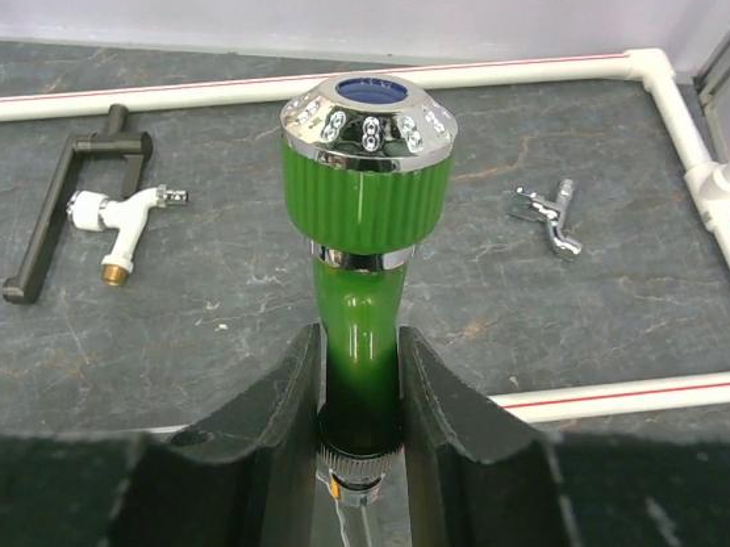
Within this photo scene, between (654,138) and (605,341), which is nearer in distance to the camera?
(605,341)

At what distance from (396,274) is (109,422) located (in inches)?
16.25

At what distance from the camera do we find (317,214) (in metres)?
0.102

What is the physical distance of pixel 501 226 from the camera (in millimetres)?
520

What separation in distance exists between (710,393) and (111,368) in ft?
1.696

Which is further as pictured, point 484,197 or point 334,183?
point 484,197

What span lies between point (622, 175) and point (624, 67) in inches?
5.64

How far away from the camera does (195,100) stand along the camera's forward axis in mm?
576

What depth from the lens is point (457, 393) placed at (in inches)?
3.70

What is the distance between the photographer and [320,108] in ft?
0.319

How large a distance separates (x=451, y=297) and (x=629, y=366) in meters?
0.169

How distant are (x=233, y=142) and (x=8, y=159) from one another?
0.810ft

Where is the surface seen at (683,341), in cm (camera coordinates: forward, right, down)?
(46.6, 29.2, 6.2)

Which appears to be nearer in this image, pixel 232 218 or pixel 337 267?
pixel 337 267

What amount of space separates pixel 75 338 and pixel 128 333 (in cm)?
4.8

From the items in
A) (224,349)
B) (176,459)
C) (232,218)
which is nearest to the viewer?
(176,459)

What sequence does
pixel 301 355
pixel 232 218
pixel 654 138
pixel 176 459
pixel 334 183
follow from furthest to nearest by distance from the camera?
1. pixel 654 138
2. pixel 232 218
3. pixel 301 355
4. pixel 334 183
5. pixel 176 459

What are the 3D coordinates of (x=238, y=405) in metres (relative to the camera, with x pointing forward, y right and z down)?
(0.090, -0.022, 0.023)

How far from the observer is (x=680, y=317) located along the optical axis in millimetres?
476

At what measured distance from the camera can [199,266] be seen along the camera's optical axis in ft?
1.646

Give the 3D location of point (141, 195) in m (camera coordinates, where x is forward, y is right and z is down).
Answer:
(0.510, -0.223, -0.078)

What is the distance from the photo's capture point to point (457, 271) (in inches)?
19.62

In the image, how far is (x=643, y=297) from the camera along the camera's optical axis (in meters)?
0.485
